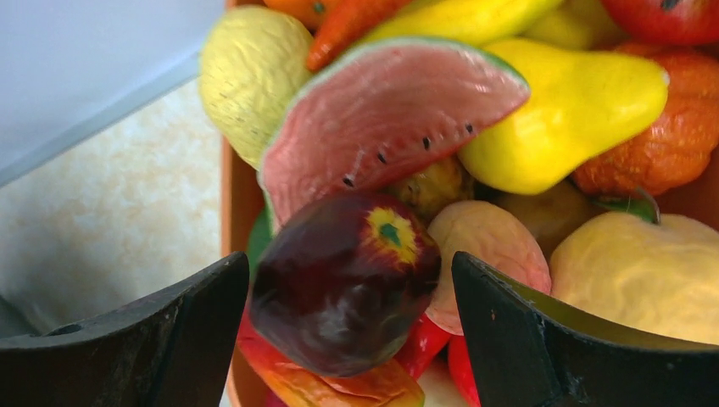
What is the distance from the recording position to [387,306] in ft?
0.417

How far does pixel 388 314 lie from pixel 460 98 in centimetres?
8.9

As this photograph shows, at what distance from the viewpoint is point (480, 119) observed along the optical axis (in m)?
0.150

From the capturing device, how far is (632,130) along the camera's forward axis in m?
0.147

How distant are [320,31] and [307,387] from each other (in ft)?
0.575

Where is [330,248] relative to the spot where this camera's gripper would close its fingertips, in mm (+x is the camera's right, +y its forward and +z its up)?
(-6, -21, 6)

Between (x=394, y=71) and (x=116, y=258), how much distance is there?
1.693 ft

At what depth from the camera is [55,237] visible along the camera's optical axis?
53.8 centimetres

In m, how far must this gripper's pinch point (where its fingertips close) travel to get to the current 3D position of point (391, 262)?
0.026

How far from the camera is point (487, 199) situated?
0.208m

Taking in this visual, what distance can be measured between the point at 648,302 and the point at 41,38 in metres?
0.519

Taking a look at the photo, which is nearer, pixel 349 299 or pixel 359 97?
pixel 349 299

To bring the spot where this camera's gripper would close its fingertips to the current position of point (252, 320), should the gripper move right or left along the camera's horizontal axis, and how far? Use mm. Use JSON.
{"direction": "left", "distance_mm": 38}

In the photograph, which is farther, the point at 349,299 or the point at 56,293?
the point at 56,293

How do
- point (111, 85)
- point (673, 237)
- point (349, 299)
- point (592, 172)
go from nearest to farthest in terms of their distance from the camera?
point (349, 299)
point (673, 237)
point (592, 172)
point (111, 85)

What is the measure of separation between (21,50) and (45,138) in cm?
20.8

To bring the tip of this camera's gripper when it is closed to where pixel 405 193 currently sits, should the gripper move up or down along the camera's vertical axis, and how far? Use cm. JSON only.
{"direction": "up", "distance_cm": 2.7}

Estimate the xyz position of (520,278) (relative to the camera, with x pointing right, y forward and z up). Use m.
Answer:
(0.067, 0.151, -0.030)

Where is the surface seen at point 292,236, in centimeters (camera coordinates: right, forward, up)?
(-2.5, 13.7, -1.1)

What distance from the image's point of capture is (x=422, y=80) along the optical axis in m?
0.148

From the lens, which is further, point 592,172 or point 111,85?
point 111,85

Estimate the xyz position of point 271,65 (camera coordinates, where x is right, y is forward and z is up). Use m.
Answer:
(-0.043, 0.180, 0.069)

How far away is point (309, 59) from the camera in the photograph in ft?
0.606

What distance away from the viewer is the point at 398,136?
6.39 inches

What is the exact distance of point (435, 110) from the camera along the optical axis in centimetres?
15.3

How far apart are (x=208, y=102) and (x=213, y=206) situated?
0.285 m

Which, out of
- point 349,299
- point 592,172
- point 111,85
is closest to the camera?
point 349,299
